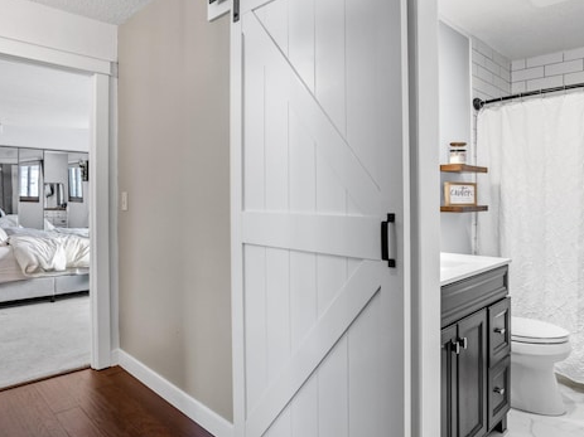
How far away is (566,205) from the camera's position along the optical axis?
8.64 ft

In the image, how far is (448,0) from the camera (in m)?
2.46

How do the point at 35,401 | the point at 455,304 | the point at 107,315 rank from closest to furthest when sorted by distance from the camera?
the point at 455,304 → the point at 35,401 → the point at 107,315

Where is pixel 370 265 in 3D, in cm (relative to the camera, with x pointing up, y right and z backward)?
(-15, 25, -137)

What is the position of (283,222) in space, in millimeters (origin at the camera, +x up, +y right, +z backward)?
(-14, -30, -1679)

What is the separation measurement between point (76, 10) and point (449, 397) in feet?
10.2

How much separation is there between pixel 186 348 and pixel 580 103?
279 cm

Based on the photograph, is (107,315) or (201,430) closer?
(201,430)

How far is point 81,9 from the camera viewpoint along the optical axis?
287 cm

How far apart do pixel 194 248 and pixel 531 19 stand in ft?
8.27

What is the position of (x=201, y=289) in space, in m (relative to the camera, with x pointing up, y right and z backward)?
(-0.36, -0.46, -2.29)

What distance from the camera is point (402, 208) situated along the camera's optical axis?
1.28 metres

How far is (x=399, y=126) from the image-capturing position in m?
1.27

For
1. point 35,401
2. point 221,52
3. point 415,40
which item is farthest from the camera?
point 35,401

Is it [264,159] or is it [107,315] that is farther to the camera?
[107,315]

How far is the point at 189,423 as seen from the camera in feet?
7.55

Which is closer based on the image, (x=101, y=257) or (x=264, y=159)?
(x=264, y=159)

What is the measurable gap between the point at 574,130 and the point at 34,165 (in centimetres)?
797

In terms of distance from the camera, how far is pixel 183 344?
244 centimetres

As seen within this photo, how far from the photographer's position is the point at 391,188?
130cm

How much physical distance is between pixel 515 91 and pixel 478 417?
2.69m

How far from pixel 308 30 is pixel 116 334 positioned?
2.52 metres

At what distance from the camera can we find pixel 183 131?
241 centimetres
